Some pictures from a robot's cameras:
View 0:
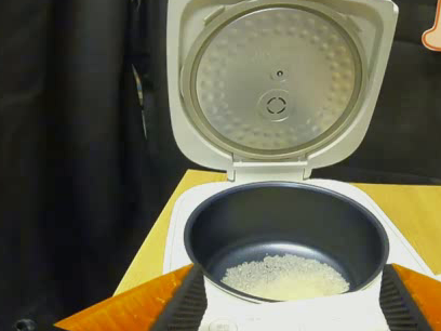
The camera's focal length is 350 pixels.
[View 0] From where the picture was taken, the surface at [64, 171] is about twenty-five inches away.
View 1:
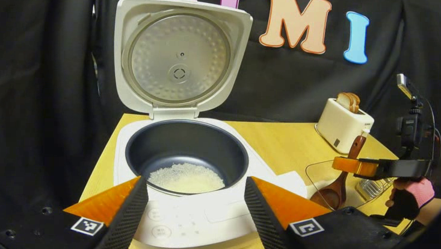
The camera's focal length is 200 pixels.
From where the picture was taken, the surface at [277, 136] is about twenty-six inches away.
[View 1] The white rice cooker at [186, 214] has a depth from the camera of six inches.
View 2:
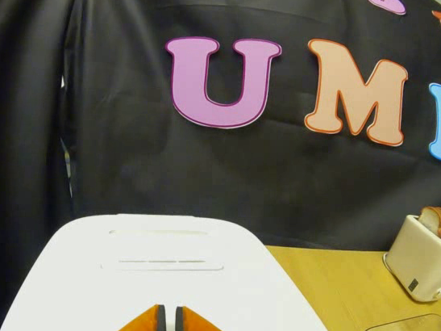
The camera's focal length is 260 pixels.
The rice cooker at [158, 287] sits seven inches from the camera.
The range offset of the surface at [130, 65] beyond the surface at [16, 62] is eight inches.
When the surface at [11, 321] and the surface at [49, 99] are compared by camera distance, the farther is the surface at [49, 99].
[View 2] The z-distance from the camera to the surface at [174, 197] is twenty-seven inches.
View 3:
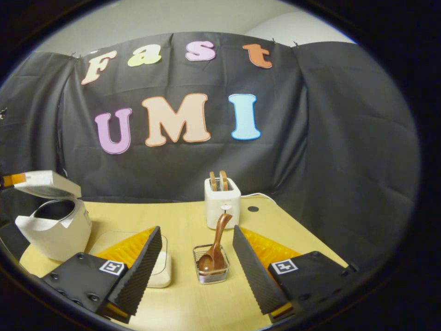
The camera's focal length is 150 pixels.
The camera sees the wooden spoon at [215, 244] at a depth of twelve inches.
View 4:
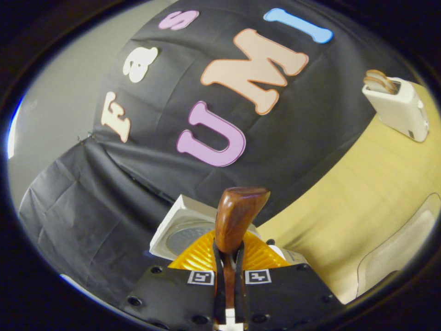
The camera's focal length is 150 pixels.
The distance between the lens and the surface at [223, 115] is twenty-two inches.
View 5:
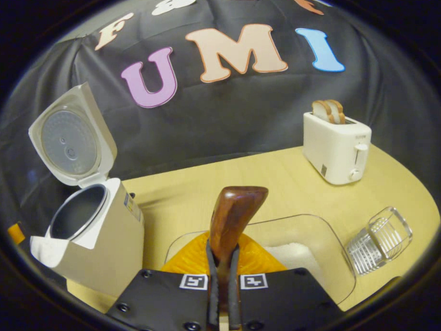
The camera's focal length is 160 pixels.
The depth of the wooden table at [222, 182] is seventeen inches.
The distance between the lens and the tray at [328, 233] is eight inches.
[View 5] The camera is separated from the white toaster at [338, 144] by eleven inches.
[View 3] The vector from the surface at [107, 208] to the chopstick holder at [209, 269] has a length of twenty-five inches.
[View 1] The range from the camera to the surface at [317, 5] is twenty-two inches.
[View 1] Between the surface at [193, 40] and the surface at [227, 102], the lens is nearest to the surface at [193, 40].
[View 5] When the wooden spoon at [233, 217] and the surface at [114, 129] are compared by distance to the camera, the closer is the wooden spoon at [233, 217].
